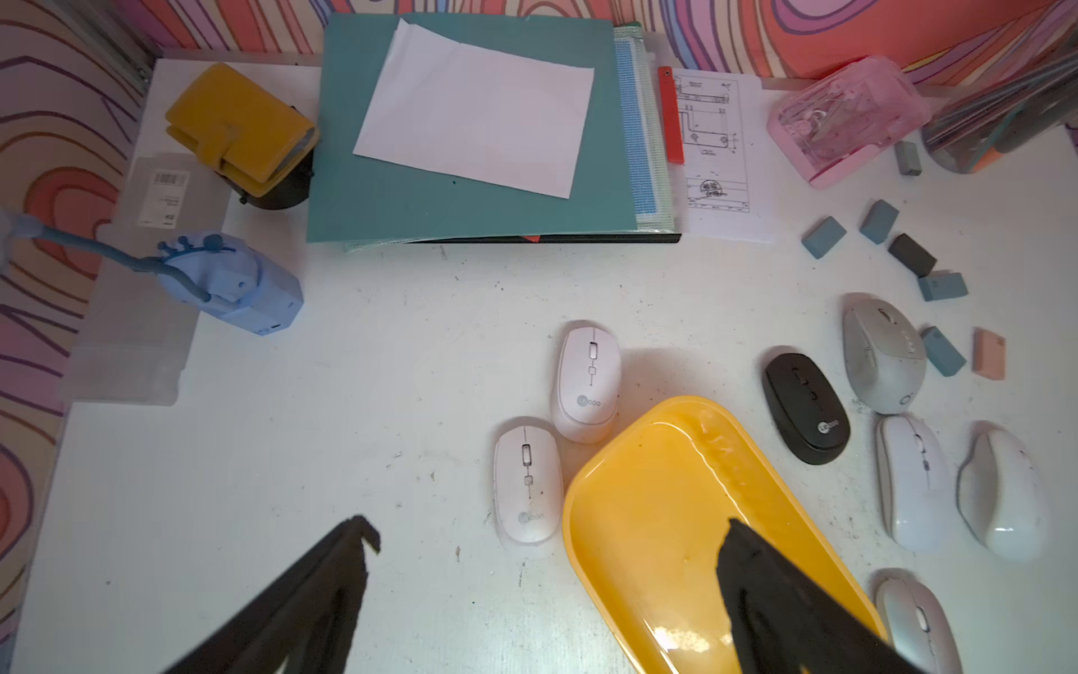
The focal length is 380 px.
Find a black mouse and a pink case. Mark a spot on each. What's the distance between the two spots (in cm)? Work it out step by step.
Black mouse: pixel (803, 401), depth ≈ 35.3 cm
Pink case: pixel (862, 108), depth ≈ 45.0 cm
Gap across the image ≈ 34.1 cm
Depth gap = 45.0 - 35.3 = 9.7 cm
Distance = √(gap across the image² + depth gap²) = √(34.1² + 9.7²) = 35.5 cm
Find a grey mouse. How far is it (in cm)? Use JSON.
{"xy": [885, 347], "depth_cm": 36.5}
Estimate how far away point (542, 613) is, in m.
0.315
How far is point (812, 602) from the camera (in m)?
0.067
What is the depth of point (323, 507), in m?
0.320
